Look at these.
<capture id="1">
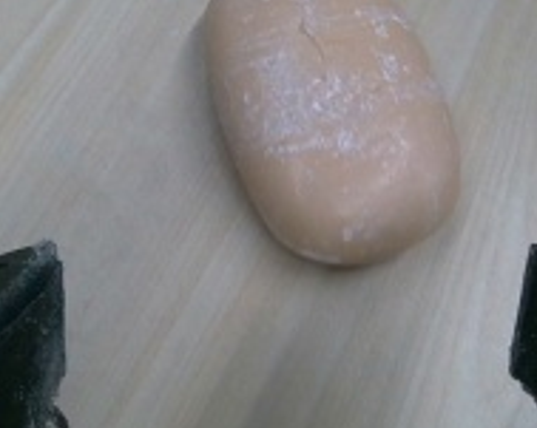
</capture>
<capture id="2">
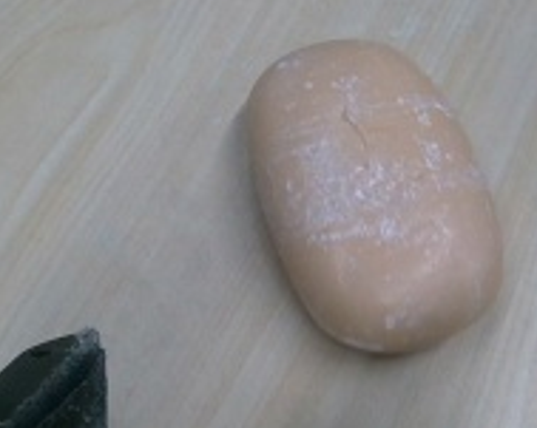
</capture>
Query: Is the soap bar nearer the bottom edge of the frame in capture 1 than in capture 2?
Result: no
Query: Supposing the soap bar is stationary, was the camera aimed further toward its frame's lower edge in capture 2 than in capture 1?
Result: no
